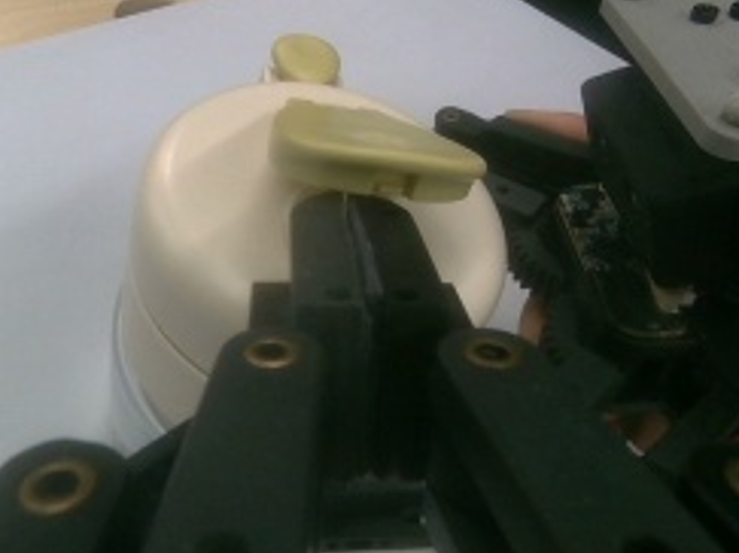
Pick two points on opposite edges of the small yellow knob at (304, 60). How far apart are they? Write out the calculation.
Real size ≈ 1.8 cm
Opposite edges: (272, 60), (339, 60)
Apparent size = 339 - 272 = 67 px
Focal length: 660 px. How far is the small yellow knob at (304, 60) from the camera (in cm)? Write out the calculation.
Depth = focal length × real size / apparent size = 660 × 1.8 / 67 = 17.7 cm
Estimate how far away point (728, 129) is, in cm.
10.0
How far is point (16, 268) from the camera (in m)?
0.243
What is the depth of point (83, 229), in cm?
26.2
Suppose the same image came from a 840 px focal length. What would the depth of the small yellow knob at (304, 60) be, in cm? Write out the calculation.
Depth = focal length × real size / apparent size = 840 × 1.8 / 67 = 22.6 cm
